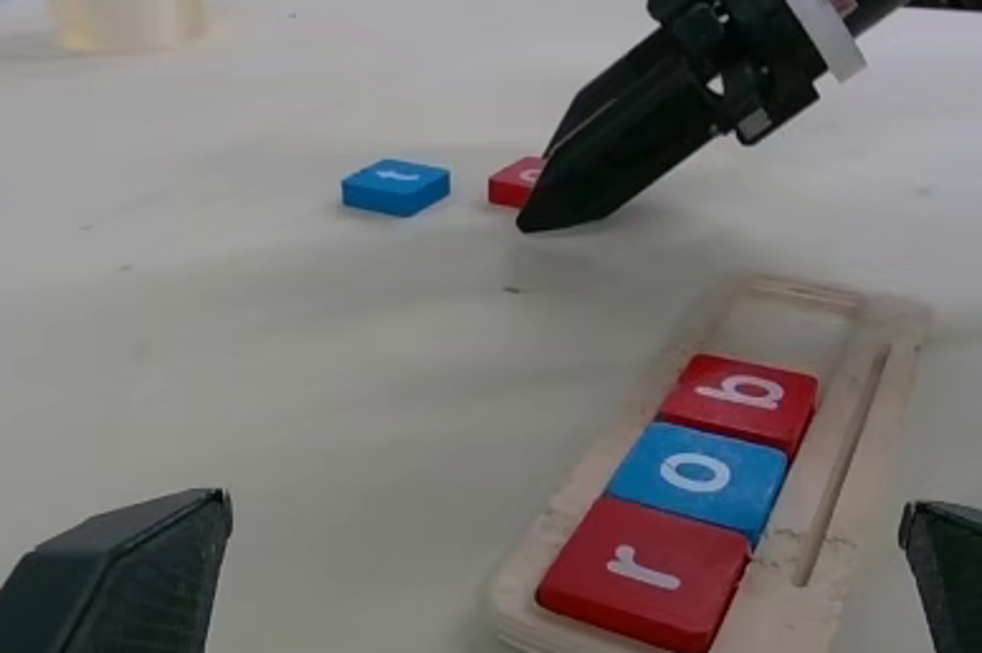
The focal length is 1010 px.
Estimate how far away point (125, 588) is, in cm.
7.6
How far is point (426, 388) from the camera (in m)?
0.256
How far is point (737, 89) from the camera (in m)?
0.302
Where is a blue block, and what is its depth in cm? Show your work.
Location: (709, 477)
Endpoints: (631, 452), (775, 499)
Size in the image = sqrt((775 - 631)^2 + (499 - 452)^2) = 151 px
True size: about 3.1 cm
Distance from the camera = focal length * true size / size in the image = 1010 * 3.1 / 151 = 20.7 cm
